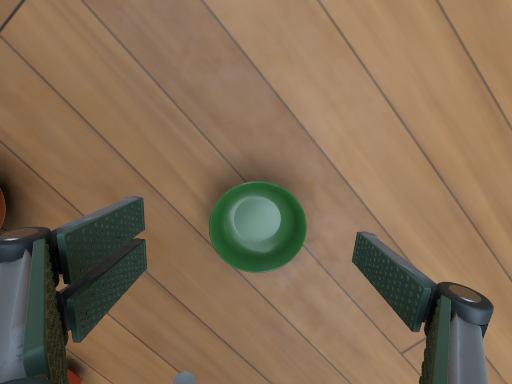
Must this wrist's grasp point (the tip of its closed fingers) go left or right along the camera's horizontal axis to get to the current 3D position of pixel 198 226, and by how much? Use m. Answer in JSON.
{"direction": "left", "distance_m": 0.069}

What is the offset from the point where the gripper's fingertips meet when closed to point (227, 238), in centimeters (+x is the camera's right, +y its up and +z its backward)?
(-3.0, -1.8, -9.0)

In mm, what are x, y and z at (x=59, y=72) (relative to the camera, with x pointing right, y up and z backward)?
(-211, 129, -234)

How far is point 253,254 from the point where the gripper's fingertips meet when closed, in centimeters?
10.2

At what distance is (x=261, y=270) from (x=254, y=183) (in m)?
0.10

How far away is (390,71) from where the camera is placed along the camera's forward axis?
0.773ft

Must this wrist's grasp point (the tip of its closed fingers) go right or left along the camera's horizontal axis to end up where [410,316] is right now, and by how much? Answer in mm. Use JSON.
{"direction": "right", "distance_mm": 83}

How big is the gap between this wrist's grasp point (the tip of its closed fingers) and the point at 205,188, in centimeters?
11.6

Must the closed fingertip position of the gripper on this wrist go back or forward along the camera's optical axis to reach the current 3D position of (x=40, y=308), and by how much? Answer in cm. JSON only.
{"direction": "back", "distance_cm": 11.4}

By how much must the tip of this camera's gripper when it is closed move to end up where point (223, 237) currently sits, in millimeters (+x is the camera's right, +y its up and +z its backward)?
(-34, -16, -86)

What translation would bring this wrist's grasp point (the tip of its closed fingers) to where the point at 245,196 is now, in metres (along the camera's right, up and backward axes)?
(-0.008, 0.033, -0.085)

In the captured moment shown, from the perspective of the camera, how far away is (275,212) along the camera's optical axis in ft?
0.86

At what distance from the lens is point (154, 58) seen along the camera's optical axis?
0.23 meters

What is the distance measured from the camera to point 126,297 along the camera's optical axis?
0.974 feet

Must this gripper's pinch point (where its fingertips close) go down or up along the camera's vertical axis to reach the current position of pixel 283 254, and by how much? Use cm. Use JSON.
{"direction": "down", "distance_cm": 3.5}

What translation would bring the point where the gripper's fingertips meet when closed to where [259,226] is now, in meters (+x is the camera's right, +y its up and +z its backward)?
(0.008, -0.004, -0.096)

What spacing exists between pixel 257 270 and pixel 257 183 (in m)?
0.10

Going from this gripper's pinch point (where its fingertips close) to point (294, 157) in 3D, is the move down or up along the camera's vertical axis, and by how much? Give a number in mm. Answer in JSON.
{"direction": "up", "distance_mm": 79}

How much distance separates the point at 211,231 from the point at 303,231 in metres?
0.10

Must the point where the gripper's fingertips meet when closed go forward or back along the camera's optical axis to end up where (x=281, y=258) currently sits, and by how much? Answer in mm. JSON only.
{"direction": "forward", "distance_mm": 80}
